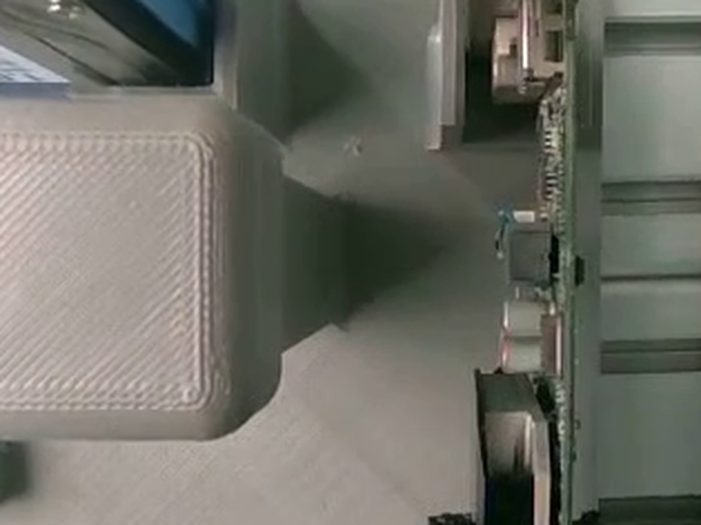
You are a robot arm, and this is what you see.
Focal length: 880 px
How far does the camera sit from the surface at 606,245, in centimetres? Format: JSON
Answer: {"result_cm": 21.3}
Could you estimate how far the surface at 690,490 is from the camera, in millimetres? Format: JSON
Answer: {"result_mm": 210}
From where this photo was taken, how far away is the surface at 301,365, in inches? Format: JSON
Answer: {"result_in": 8.6}
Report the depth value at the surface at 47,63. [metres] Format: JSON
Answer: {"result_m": 0.166}
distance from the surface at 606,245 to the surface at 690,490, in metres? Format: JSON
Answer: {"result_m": 0.066}
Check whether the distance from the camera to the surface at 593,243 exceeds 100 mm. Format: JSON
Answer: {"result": true}
